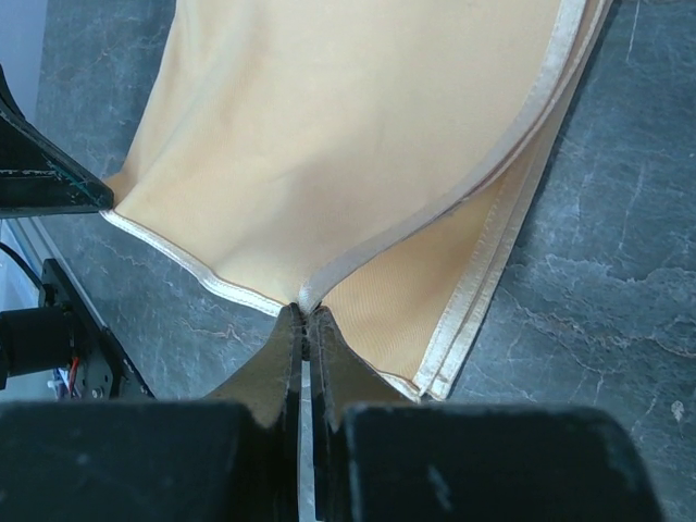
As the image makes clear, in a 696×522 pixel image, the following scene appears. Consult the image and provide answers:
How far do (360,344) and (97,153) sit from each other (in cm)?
33.5

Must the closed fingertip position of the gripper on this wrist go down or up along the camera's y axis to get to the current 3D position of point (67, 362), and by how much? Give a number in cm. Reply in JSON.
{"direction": "down", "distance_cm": 8.2}

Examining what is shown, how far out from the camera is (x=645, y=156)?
15.3 centimetres

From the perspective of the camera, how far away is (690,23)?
14.4 cm

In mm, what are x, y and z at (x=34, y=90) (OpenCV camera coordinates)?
(-368, -200, 522)

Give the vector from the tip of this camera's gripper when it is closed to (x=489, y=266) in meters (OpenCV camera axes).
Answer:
(0.067, -0.015, 0.037)

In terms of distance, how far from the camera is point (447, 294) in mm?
197

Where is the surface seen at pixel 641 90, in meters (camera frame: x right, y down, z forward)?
(0.091, -0.053, 0.152)

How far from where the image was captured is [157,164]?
28.9 cm

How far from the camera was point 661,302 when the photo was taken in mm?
152

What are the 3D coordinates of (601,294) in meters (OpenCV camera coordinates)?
(0.084, 0.011, 0.162)

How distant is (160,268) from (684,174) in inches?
12.56

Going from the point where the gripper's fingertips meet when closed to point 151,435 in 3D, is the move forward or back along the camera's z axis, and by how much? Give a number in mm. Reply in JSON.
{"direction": "back", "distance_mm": 117}

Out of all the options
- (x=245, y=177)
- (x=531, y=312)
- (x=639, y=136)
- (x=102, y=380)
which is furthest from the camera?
(x=102, y=380)

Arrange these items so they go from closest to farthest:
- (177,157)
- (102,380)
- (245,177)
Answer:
(245,177) → (177,157) → (102,380)

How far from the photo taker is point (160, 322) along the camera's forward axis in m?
0.354

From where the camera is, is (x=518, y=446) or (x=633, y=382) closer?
(x=518, y=446)

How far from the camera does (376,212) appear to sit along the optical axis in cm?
21.4

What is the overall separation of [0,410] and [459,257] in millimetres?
175

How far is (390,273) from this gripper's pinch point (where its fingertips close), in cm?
7.3

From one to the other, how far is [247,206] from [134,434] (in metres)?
0.234

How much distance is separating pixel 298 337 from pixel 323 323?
0.013m

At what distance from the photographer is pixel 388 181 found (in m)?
0.211

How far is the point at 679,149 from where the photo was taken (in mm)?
147

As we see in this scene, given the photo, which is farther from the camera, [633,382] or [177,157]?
[177,157]

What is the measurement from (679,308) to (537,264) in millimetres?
43
